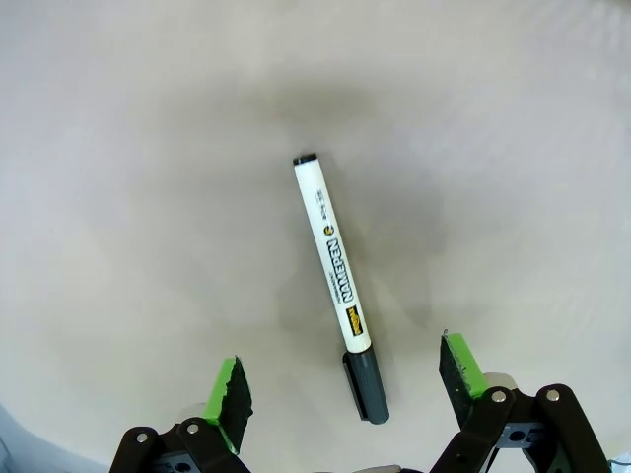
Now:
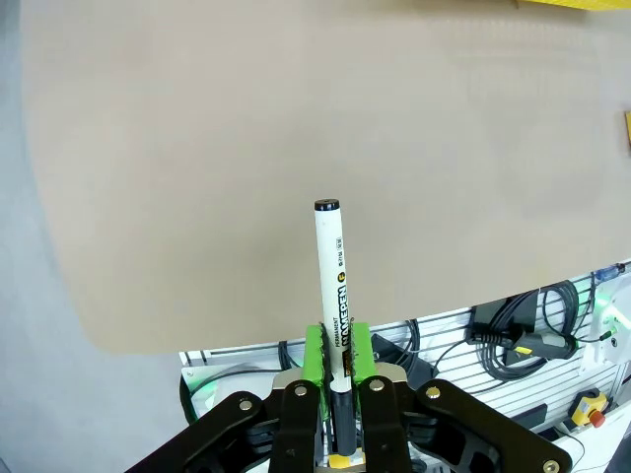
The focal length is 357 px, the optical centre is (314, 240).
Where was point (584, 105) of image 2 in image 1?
out of view
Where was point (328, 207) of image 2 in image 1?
moved
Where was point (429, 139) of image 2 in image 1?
[543, 274]
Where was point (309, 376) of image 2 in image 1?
on the gripper
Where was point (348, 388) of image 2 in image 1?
moved
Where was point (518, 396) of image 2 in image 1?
out of view
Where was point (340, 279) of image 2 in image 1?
moved
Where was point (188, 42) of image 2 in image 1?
out of view
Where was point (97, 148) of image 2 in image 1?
out of view
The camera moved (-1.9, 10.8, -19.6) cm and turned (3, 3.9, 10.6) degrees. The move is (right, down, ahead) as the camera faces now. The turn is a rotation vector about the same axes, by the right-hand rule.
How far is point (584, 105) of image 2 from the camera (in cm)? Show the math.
Same point in image 1: out of view, so can't triangulate
Depth by eye ~ 33.2 cm
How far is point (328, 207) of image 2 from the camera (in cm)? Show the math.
Same point in image 1: it moved, so can't triangulate
Depth by eye ~ 12.3 cm
